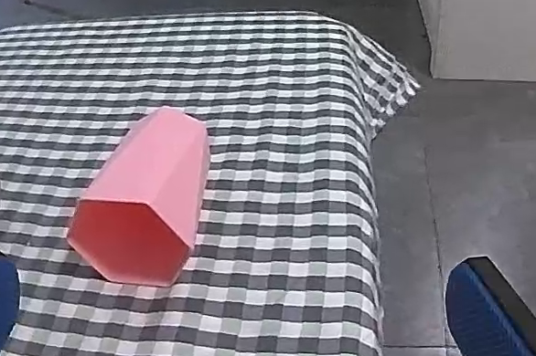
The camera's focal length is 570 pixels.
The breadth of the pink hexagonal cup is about 5.5 cm.
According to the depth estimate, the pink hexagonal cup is 26.6 cm from the camera.
